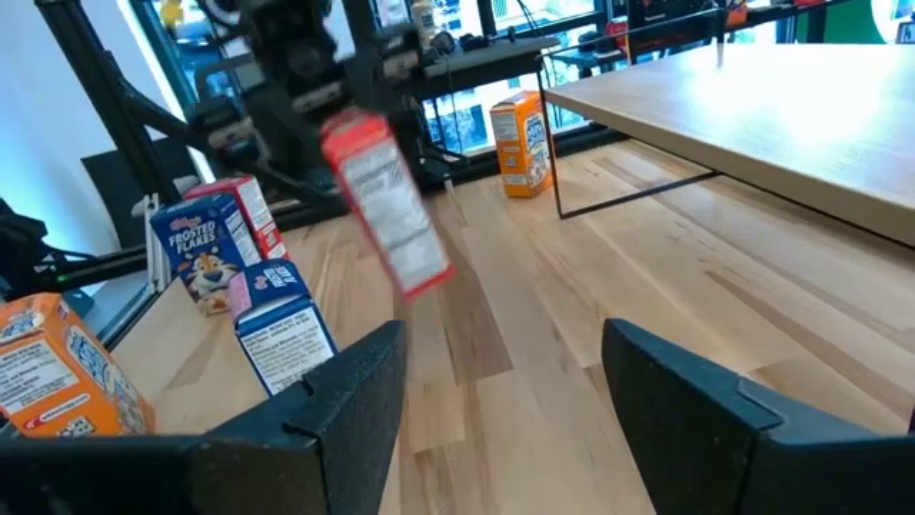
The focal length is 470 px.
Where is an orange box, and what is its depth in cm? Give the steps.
Location: (519, 129)
Endpoints: (514, 96), (531, 196)
Apparent size = sqrt((531 - 514)^2 + (196 - 96)^2) = 101 px
Actual size ≈ 12.9 cm
Depth = focal length * actual size / apparent size = 470 * 12.9 / 101 = 60.0 cm
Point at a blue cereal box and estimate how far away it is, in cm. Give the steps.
Location: (280, 329)
Endpoints: (241, 341), (315, 304)
Apparent size = sqrt((315 - 241)^2 + (341 - 304)^2) = 83 px
Actual size ≈ 3.9 cm
Depth = focal length * actual size / apparent size = 470 * 3.9 / 83 = 22.1 cm
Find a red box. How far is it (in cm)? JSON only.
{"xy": [239, 186], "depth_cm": 52.9}
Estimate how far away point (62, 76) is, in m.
2.826
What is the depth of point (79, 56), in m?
0.582
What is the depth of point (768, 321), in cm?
32.1
